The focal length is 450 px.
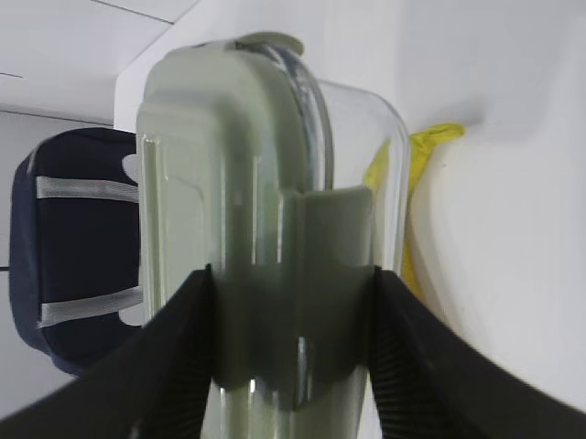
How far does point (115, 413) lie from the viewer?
0.061 m

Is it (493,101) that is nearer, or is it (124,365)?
(124,365)

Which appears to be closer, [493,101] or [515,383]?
[515,383]

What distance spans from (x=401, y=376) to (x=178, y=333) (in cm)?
4.3

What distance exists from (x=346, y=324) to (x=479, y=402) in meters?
0.039

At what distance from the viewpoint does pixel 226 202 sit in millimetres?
97

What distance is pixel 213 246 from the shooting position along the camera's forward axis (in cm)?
10.5

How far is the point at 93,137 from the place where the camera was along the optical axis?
415 mm

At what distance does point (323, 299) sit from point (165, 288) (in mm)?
73

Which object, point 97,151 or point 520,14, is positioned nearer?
point 520,14

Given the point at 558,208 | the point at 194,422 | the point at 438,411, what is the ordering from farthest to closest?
the point at 558,208, the point at 194,422, the point at 438,411

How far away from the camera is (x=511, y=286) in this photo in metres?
0.276

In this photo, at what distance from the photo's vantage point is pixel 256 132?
0.305 feet

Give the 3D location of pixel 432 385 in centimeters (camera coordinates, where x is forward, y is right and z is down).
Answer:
(6.8, 2.1, 2.8)

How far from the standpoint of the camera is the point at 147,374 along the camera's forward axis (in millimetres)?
72

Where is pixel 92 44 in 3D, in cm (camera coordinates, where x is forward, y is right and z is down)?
(73.0, -32.6, -25.6)

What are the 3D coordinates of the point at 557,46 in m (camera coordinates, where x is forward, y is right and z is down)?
(0.257, 0.149, -0.089)

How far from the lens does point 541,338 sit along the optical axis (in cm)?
26.2

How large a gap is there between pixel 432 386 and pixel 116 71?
912 mm

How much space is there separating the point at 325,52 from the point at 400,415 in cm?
36.8

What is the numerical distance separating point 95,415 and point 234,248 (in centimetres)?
4.4

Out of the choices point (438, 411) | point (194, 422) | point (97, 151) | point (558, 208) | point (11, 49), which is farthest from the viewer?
point (11, 49)

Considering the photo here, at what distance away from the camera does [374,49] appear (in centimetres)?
36.4
